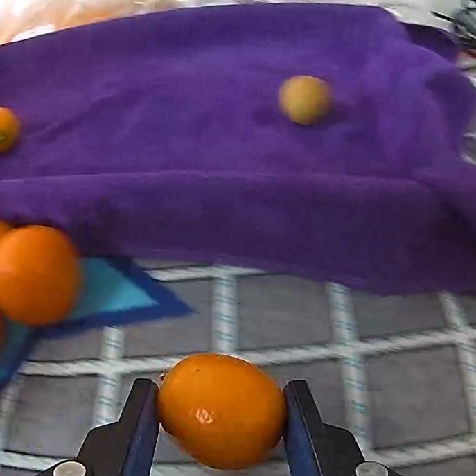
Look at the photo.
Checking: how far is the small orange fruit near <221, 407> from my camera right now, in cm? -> 10.2
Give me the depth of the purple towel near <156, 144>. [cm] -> 21.8
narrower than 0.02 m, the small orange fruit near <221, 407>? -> No
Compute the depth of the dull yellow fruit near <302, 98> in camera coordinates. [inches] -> 7.8
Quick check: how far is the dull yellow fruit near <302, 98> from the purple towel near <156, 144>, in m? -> 0.080
